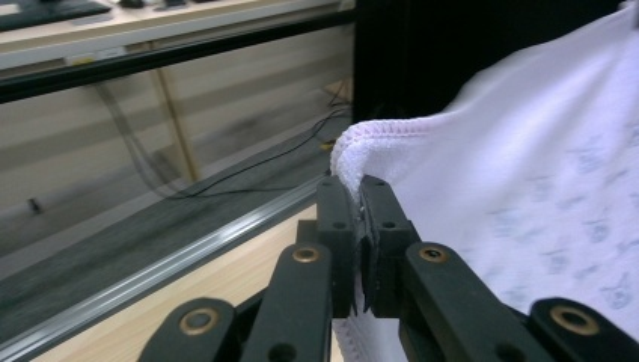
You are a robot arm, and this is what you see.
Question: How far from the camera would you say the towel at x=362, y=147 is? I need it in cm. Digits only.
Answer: 12.5

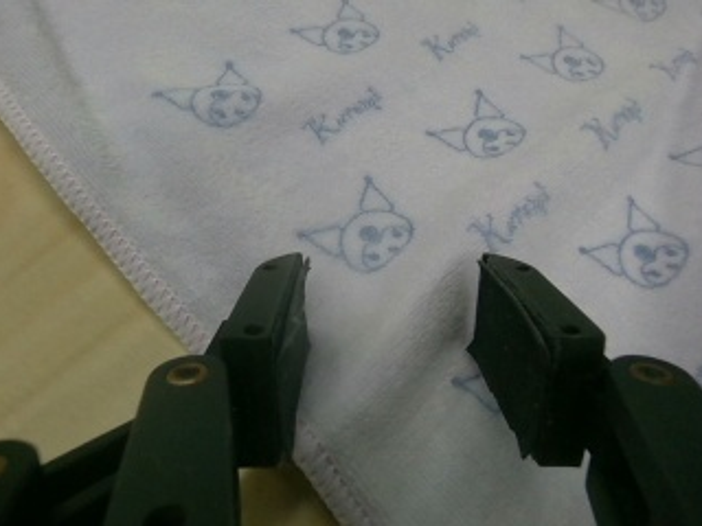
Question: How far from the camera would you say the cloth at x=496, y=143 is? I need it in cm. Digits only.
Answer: 16.3

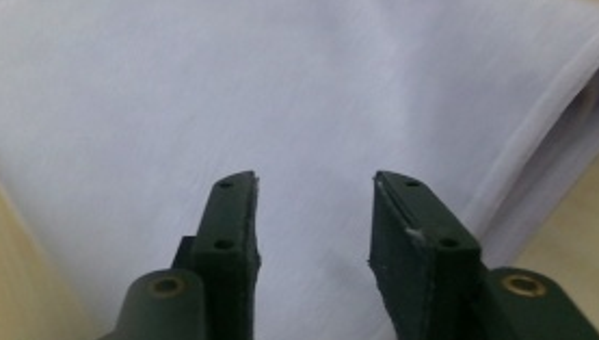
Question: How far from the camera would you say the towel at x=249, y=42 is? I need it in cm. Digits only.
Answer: 22.0

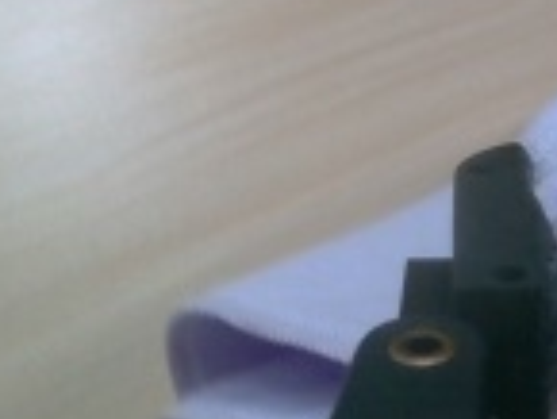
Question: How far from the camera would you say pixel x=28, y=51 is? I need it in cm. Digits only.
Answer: 34.6

